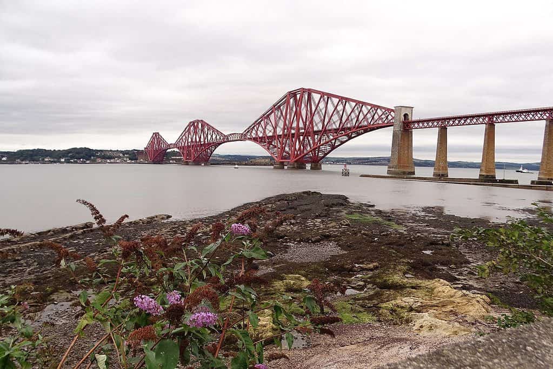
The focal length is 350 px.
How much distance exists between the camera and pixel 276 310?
85.8 inches

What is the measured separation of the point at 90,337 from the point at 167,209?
2054 centimetres

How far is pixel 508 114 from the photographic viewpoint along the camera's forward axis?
161 feet

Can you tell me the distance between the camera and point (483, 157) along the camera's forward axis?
1927 inches

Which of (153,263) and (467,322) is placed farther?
(467,322)

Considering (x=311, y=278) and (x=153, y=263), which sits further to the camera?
(x=311, y=278)

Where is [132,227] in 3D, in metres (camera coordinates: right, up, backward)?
(-6.40, -1.90, -15.68)

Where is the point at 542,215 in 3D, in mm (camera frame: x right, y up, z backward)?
(3099, -365, -4098)

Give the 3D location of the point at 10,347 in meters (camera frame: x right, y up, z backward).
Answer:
(-1.29, -0.79, -1.71)

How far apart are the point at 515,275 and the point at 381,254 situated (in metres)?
2.64

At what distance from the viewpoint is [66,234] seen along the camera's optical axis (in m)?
13.8

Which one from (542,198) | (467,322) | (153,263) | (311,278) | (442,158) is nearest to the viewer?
(153,263)

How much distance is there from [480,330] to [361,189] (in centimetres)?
3731

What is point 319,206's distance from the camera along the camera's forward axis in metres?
18.3

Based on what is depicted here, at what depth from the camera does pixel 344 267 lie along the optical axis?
714cm

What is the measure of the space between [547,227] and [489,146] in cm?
3997

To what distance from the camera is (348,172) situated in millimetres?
76812

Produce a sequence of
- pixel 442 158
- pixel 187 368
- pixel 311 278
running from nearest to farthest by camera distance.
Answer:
pixel 187 368 → pixel 311 278 → pixel 442 158

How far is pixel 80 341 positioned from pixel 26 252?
26.7ft

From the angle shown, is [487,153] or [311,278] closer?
[311,278]

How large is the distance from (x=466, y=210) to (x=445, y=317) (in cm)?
1980

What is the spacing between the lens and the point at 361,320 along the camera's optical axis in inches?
177

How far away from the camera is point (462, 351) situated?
6.66 feet
